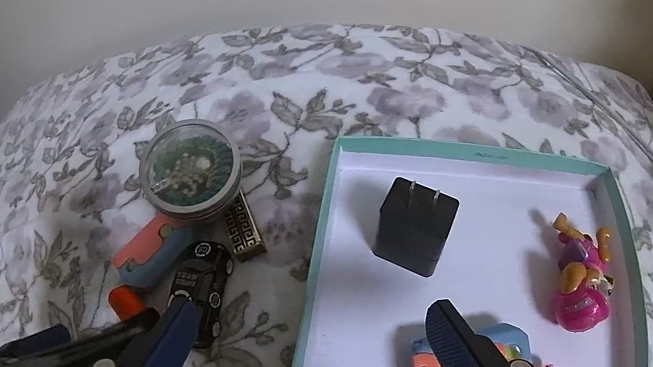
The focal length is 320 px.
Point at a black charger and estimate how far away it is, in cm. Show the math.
Location: (416, 225)
Opposite edges: (379, 213), (446, 240)
Size in pixels = √((446 − 379)² + (240 − 213)²) = 72 px
True size ≈ 3.7 cm
Distance = focal length × true size / size in pixels = 320 × 3.7 / 72 = 16.4 cm
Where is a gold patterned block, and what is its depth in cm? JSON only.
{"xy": [244, 228], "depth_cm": 21.3}
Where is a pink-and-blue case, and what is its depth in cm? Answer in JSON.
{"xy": [148, 254], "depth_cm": 20.7}
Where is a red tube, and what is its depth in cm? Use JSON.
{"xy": [124, 301], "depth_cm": 18.7}
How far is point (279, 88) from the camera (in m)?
0.295
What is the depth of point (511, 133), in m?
0.238
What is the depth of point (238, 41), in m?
0.375
